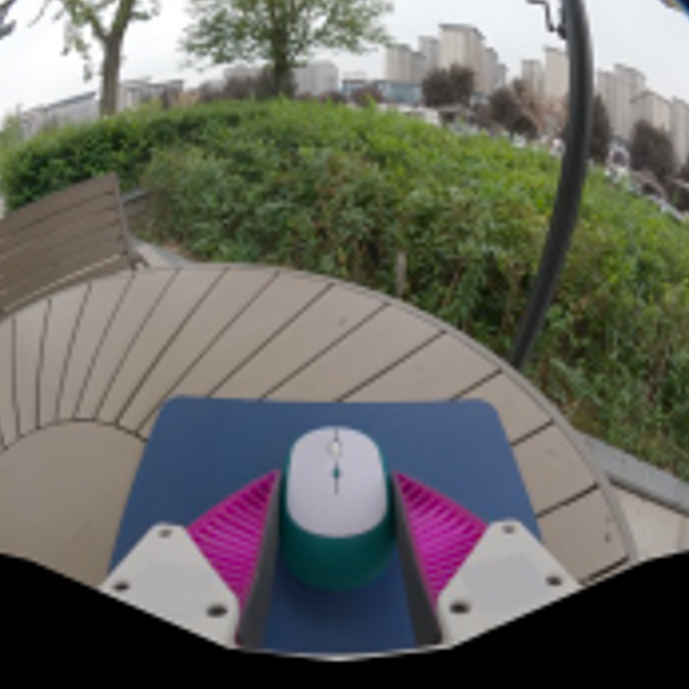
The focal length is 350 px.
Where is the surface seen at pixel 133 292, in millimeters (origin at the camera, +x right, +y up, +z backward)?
(-263, 65, -375)

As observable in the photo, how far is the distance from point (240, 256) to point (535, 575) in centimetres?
206.4

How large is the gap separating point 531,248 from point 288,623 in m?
1.28

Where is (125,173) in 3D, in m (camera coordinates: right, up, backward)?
(-1.981, 1.561, -2.405)

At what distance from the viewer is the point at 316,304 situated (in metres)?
0.37

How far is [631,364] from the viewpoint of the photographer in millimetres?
1023

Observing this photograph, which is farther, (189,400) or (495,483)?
(189,400)

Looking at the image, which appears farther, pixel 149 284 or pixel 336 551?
pixel 149 284

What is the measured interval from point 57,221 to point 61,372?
69.2cm

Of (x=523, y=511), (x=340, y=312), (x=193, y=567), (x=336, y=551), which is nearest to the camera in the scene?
(x=193, y=567)

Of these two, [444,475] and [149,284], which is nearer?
[444,475]

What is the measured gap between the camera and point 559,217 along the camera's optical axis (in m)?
0.50

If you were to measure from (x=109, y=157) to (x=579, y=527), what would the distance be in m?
3.48

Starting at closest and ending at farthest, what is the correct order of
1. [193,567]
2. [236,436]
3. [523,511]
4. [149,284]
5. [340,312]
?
[193,567], [523,511], [236,436], [340,312], [149,284]

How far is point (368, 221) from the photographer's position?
1506 mm

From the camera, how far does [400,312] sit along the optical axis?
14.36 inches

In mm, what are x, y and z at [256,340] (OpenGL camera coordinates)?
(-80, 4, -314)

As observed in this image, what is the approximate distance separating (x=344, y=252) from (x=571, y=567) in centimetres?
155.8

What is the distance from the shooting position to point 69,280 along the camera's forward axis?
2.237ft

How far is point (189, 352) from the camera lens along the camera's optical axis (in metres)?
0.29

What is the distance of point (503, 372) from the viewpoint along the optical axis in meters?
0.29

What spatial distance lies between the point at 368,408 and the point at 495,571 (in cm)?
18.0

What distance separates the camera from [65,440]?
7.85 inches
